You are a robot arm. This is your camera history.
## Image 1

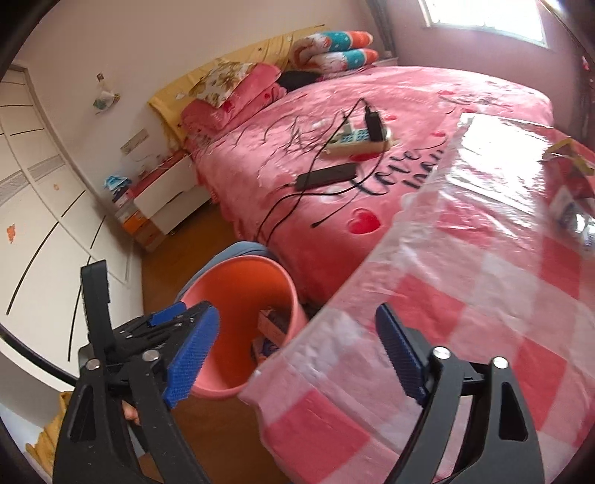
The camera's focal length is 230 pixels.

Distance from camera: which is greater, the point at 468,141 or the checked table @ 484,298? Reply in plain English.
For the point at 468,141 versus the checked table @ 484,298, the deeper object is the point at 468,141.
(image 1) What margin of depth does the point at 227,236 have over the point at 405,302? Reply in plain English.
The point at 227,236 sits deeper in the scene than the point at 405,302, by 116.9 cm.
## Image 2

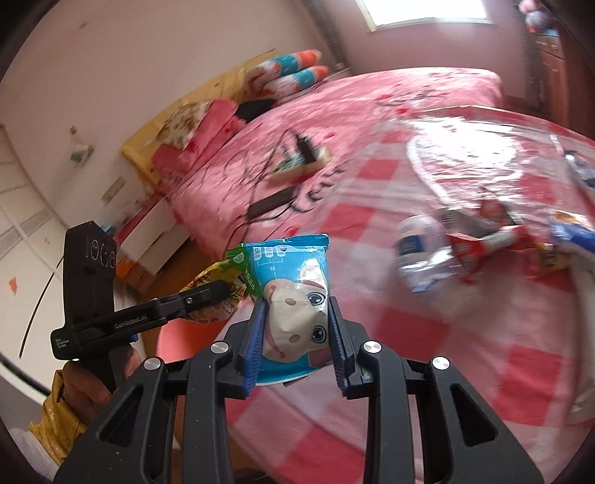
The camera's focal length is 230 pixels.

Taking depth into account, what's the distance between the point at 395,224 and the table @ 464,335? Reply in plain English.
A string stretched from the point at 395,224 to the table @ 464,335 would measure 13.6 cm.
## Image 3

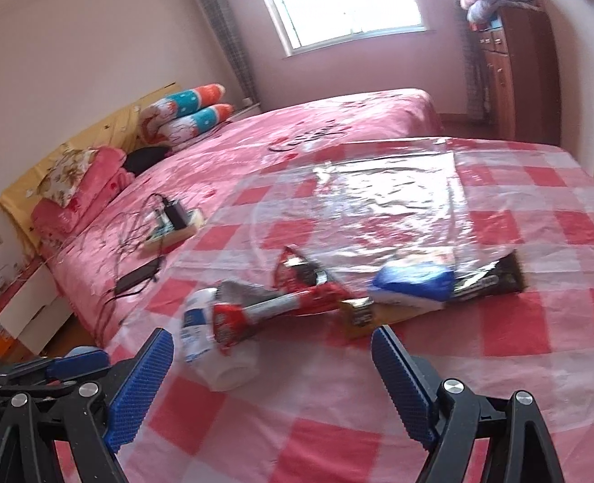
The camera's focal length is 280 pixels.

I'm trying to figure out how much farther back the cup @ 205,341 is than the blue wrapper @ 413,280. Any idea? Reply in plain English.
The cup @ 205,341 is farther from the camera than the blue wrapper @ 413,280 by 3.0 cm.
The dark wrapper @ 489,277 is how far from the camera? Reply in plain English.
The camera is separated from the dark wrapper @ 489,277 by 16.7 cm.
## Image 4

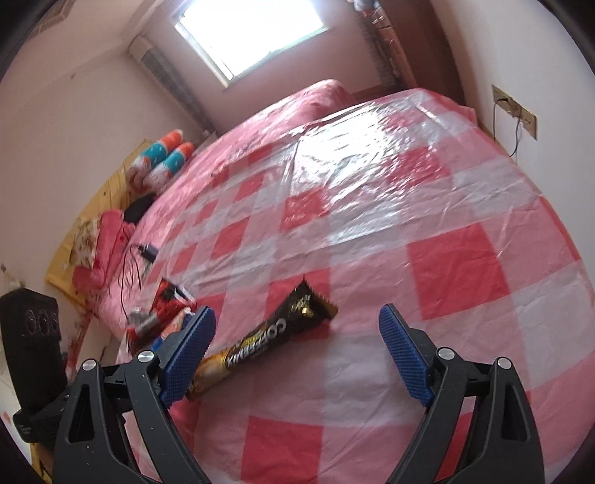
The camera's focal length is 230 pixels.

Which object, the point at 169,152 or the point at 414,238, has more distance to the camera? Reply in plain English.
Of the point at 169,152 and the point at 414,238, the camera is farther from the point at 169,152.
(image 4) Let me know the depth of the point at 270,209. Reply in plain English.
Looking through the camera, the point at 270,209 is about 27.2 cm away.
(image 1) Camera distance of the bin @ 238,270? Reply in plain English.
The picture puts the bin @ 238,270 at a depth of 36.6 cm.
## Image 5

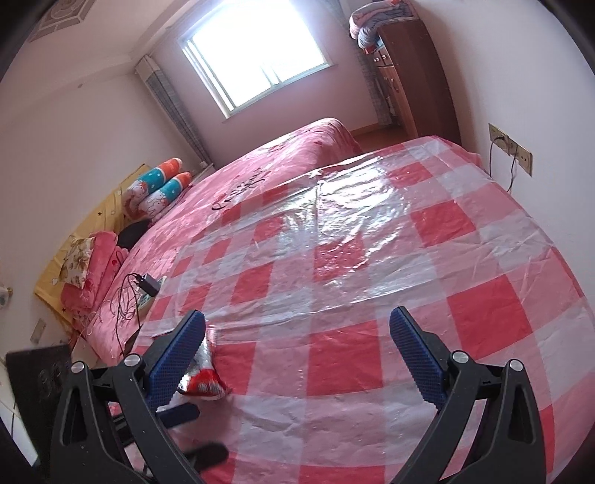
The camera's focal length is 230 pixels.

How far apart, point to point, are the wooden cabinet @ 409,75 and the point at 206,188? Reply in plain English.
The estimated distance from the point at 206,188 to the wooden cabinet @ 409,75 is 159.4 cm.
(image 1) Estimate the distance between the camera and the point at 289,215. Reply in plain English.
The point at 289,215 has a depth from the camera of 45.5 cm.
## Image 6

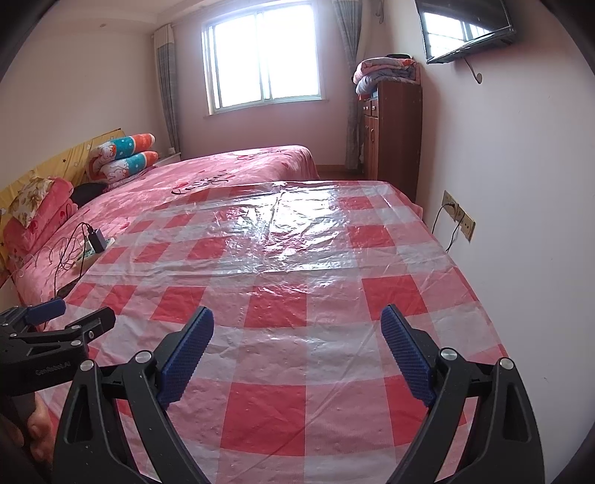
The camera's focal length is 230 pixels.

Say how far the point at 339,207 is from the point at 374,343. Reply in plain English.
The 3D distance between the point at 339,207 and the point at 374,343 comes to 25.7 cm.
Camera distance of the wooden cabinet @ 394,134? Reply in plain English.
The camera is separated from the wooden cabinet @ 394,134 by 129.8 cm.
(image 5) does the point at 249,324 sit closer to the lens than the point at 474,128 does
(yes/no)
yes
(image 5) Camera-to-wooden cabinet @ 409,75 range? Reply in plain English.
The wooden cabinet @ 409,75 has a depth from the camera of 95.0 cm.
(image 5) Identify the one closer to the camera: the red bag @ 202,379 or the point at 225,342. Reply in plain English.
In the depth comparison of the red bag @ 202,379 and the point at 225,342, the closer one is the red bag @ 202,379.
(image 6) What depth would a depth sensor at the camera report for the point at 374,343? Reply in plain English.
Seen from the camera, the point at 374,343 lies at a depth of 16.7 cm.
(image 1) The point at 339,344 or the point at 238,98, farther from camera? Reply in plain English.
Of the pair the point at 339,344 and the point at 238,98, the one farther out is the point at 238,98.
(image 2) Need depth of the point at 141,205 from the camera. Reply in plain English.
The point at 141,205 sits 165.7 cm from the camera.
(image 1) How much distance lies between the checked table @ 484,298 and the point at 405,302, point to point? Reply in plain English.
The checked table @ 484,298 and the point at 405,302 are 6.5 cm apart.
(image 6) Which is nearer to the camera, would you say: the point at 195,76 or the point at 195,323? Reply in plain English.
Weighing the point at 195,76 against the point at 195,323 for camera distance, the nearer is the point at 195,323.
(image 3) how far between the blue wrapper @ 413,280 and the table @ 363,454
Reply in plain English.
The 3D distance between the blue wrapper @ 413,280 and the table @ 363,454 comes to 11.3 cm.
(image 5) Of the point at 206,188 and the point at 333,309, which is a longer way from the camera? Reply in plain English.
When the point at 206,188 and the point at 333,309 are compared by camera distance, the farther is the point at 206,188.
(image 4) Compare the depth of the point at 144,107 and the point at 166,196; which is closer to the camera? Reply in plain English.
Of the point at 144,107 and the point at 166,196, the lower depth value goes to the point at 166,196.
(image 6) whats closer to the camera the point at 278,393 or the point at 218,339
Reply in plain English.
Between the point at 278,393 and the point at 218,339, the one closer to the camera is the point at 278,393.
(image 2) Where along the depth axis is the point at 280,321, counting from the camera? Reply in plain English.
From where the picture was taken, the point at 280,321 is about 10.6 cm away.
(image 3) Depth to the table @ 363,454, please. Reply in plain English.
Looking through the camera, the table @ 363,454 is about 12.0 cm away.
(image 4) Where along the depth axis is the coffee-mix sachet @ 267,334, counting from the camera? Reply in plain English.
The camera sees the coffee-mix sachet @ 267,334 at a depth of 14.1 cm.
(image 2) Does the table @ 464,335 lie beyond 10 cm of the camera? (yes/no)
yes
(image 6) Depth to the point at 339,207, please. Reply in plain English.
The camera depth at the point at 339,207 is 38.1 cm.
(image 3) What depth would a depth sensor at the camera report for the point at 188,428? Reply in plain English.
The z-distance from the camera to the point at 188,428 is 15.9 cm.
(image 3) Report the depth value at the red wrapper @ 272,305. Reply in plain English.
The distance between the lens and the red wrapper @ 272,305 is 18.9 cm.
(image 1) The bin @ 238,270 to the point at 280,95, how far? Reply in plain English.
The direct distance between the bin @ 238,270 and the point at 280,95 works out to 151.2 cm.
